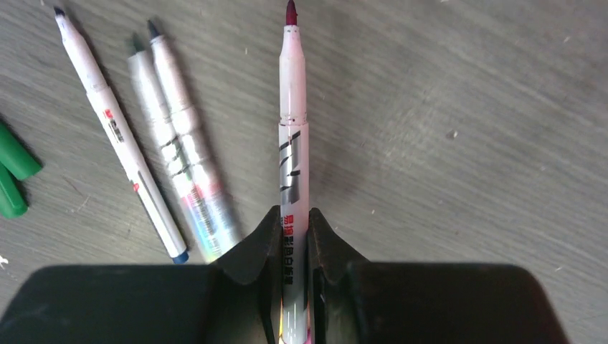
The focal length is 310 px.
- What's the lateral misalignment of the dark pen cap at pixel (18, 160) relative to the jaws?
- Left: 13.7 centimeters.
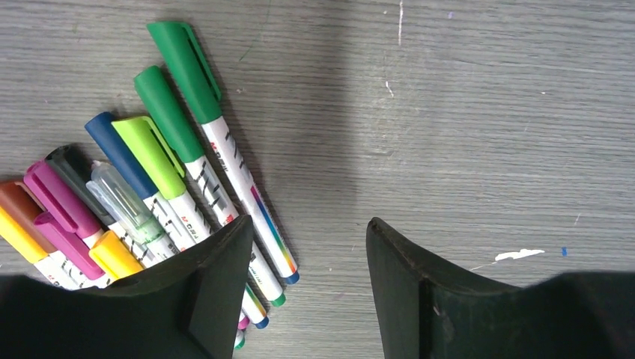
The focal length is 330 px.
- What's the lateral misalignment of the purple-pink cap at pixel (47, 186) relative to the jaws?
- Left: 11.9 centimeters.
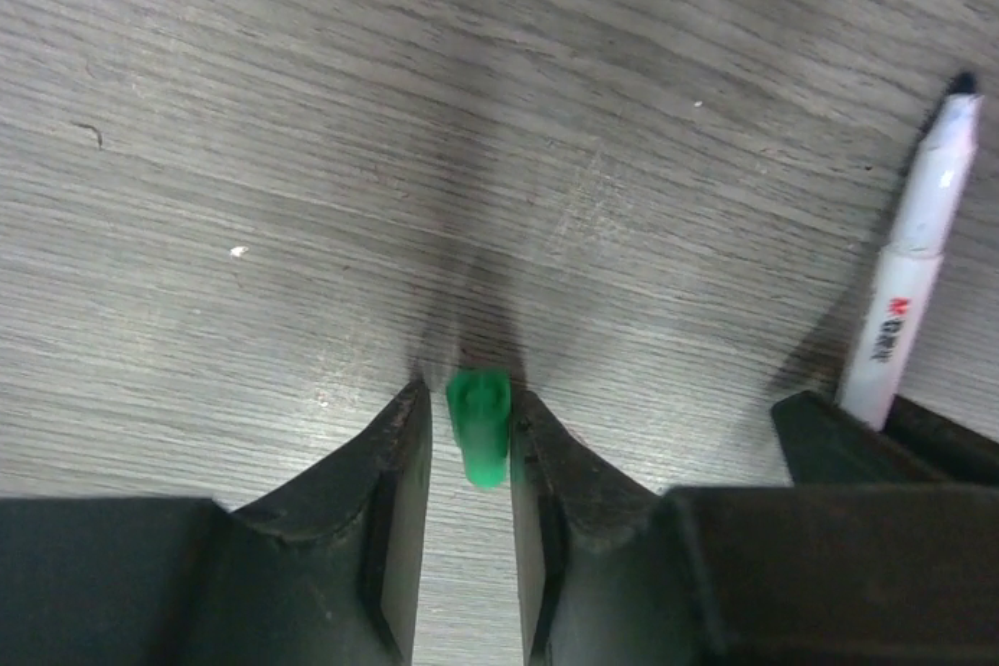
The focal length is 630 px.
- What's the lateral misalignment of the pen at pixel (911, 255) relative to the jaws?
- Right: 8.8 centimeters.
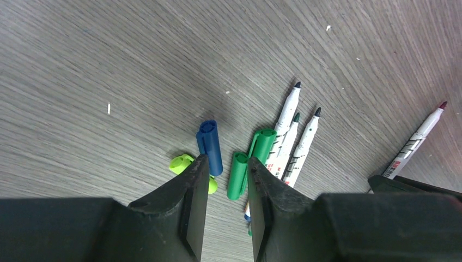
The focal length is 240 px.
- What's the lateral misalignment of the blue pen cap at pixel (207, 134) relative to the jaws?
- Left: 1.2 centimeters.
